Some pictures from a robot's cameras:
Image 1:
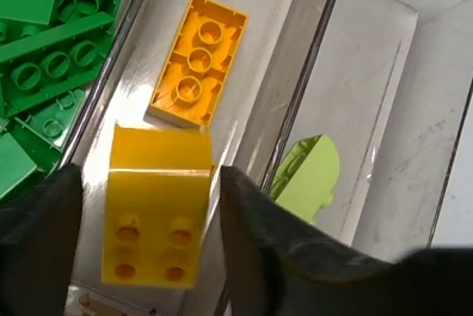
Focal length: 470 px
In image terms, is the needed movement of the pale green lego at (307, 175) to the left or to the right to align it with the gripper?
left

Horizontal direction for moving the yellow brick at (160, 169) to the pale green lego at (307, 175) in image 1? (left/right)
right

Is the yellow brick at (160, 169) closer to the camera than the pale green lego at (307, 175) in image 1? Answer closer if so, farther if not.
closer

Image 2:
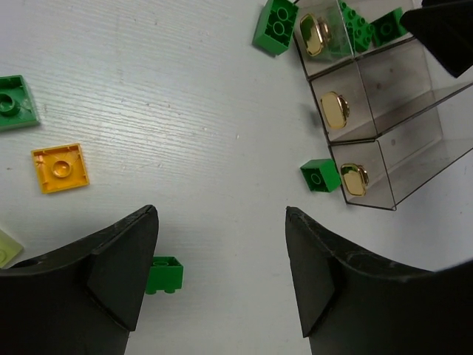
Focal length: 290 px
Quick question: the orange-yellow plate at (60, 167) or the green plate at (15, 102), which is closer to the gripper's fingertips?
orange-yellow plate

